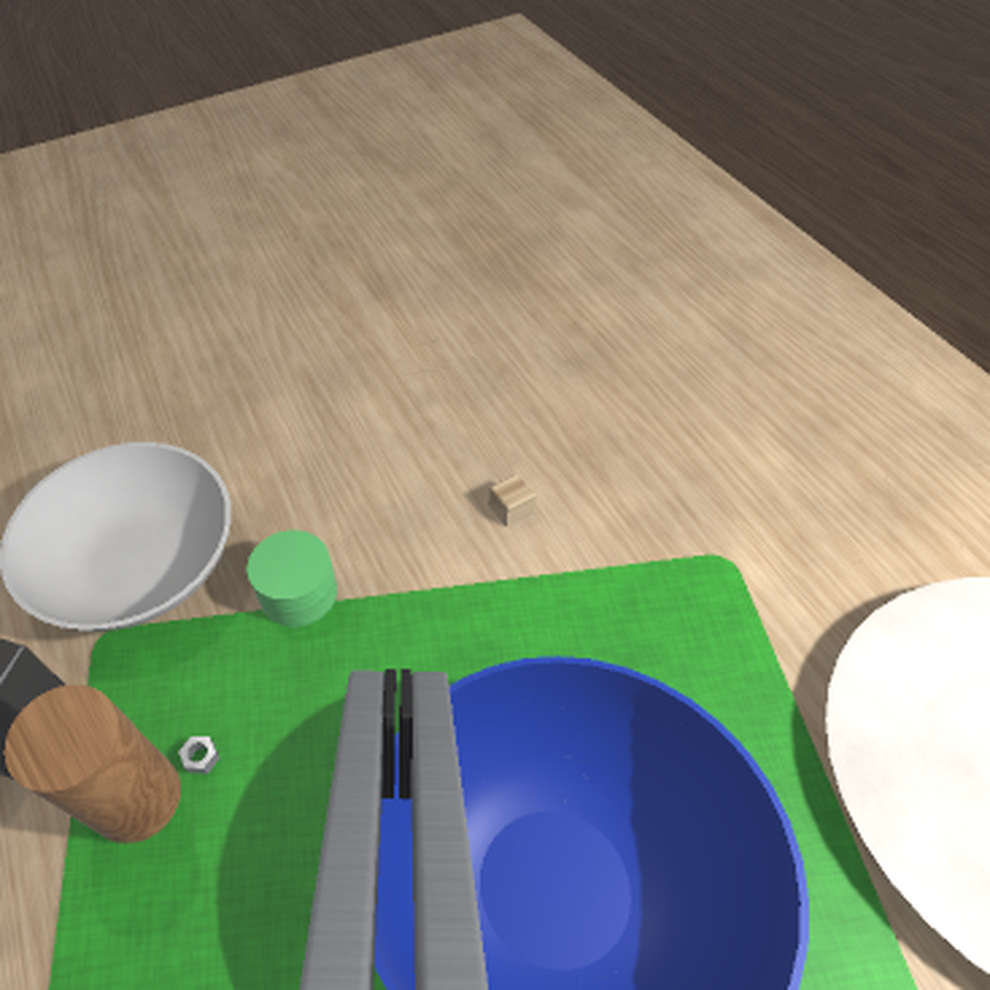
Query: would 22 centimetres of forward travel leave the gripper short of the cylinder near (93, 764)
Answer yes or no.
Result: no
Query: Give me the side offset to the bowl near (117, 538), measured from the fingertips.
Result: 17.1 centimetres to the left
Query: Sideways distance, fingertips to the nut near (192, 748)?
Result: 10.4 centimetres to the left
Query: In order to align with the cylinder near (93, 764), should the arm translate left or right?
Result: left
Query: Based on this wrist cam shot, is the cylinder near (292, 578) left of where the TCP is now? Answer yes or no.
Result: yes
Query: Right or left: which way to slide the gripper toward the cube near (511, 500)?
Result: right
